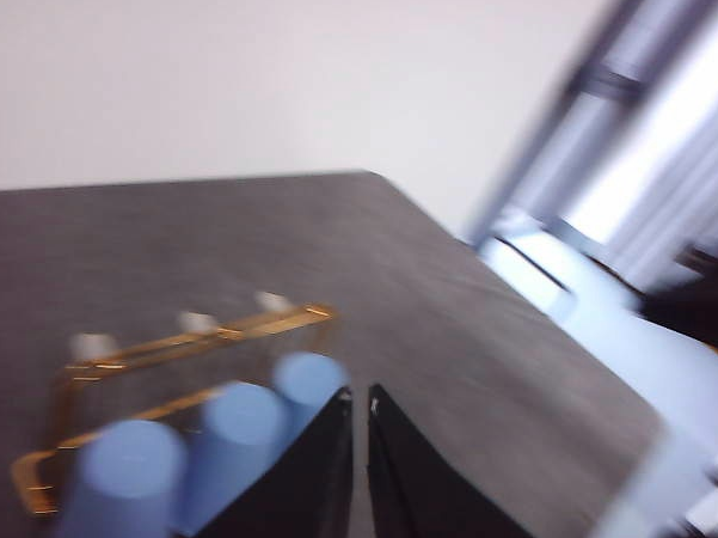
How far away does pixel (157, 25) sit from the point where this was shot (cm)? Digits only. 71.4
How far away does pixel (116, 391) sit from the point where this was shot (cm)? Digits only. 55.6
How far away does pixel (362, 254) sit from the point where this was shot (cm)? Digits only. 95.7
